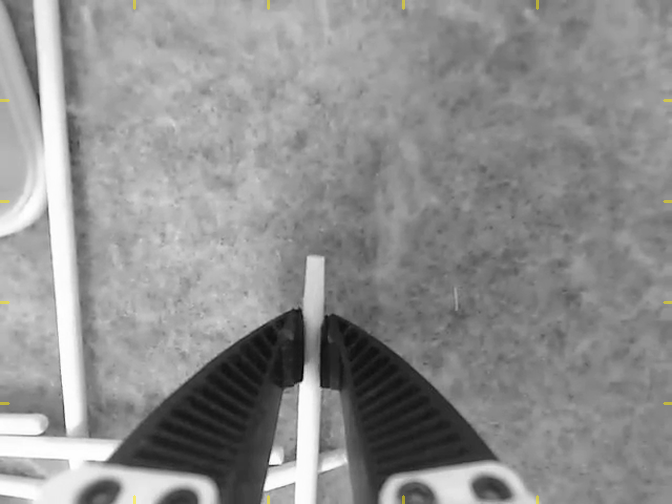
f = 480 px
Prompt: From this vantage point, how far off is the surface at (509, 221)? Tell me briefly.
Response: Roughly 14.0 centimetres from the viewpoint.

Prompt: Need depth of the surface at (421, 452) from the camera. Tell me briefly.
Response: About 8.4 centimetres from the camera.

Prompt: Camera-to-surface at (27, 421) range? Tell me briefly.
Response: I'd estimate 16.9 centimetres.

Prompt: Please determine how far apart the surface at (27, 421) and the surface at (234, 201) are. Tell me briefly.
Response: roughly 10.9 centimetres

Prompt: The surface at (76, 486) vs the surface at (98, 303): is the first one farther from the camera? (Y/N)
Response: N

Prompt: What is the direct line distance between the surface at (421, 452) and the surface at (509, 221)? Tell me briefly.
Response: About 8.0 centimetres, straight-line.

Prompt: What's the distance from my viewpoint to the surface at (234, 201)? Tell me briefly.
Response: That's 15.3 centimetres.

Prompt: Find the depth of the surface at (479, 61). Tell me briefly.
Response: About 13.4 centimetres from the camera.

